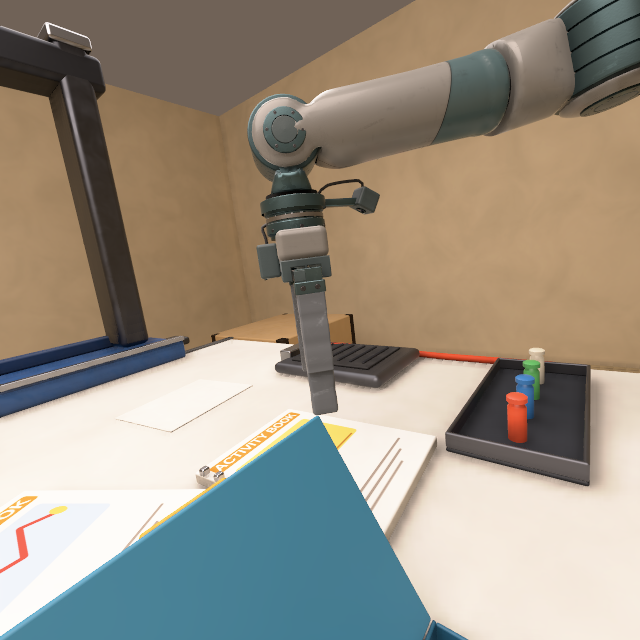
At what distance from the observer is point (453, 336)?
308.0 centimetres

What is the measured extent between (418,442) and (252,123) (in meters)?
0.420

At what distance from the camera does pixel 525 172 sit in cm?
249.5

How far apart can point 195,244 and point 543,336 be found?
12.033 feet

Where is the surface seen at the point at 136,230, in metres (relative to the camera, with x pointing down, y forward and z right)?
(-0.929, 3.536, -1.904)

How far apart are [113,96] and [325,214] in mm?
2362

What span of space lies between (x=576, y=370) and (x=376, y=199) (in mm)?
517

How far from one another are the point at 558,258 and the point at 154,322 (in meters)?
3.768

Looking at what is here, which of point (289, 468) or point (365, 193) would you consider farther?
point (365, 193)

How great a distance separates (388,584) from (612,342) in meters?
2.966

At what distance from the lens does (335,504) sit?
229 millimetres

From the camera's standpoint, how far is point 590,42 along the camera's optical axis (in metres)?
0.315

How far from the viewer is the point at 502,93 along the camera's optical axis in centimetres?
33.6

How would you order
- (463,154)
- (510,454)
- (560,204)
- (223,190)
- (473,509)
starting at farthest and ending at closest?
1. (223,190)
2. (463,154)
3. (560,204)
4. (510,454)
5. (473,509)

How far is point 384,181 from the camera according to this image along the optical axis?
10.367 feet

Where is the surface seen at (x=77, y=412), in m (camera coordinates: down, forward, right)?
(0.206, 0.759, -0.540)

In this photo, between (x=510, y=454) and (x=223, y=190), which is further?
(x=223, y=190)

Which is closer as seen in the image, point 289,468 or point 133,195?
point 289,468

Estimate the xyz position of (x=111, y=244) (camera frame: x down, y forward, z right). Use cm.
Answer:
(-23.3, 105.3, -64.4)

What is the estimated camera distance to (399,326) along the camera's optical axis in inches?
133.37

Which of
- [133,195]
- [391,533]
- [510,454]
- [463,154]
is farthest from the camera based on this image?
[133,195]

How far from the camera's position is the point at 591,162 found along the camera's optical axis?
2.265 metres

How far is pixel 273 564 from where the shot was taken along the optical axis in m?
0.186
